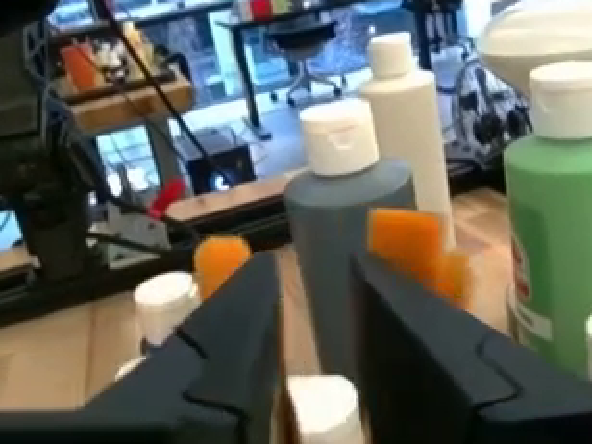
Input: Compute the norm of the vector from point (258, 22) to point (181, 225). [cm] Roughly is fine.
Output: 345 cm
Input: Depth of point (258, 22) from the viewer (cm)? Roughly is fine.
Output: 375 cm
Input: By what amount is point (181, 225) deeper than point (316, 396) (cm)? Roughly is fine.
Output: 35 cm
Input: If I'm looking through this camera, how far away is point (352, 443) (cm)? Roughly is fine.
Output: 17 cm
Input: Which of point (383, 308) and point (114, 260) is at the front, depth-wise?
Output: point (383, 308)
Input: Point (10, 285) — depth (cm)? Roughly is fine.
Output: 52 cm
